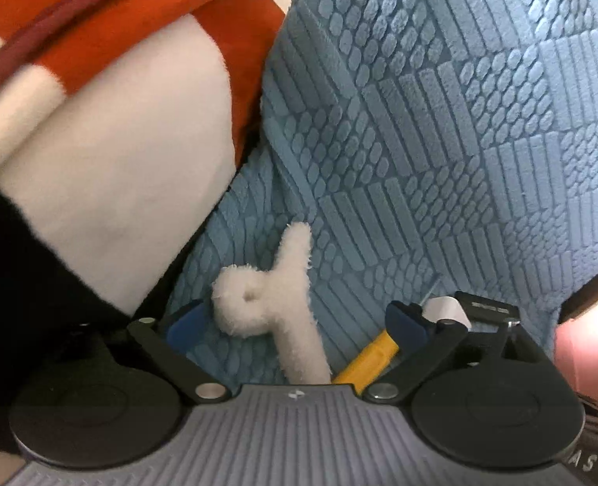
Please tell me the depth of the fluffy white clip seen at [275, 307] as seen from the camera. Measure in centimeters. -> 16.1 centimetres, roughly.
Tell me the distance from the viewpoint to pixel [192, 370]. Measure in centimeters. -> The camera is 6.9 centimetres from pixel [192, 370].
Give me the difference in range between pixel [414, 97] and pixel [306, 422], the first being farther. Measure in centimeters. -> Estimated 9.5 centimetres.
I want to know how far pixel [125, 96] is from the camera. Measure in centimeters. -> Maybe 8.2 centimetres.
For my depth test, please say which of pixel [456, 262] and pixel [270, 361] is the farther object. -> Pixel [456, 262] is the farther one.
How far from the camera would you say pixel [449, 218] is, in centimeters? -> Estimated at 20.1 centimetres.
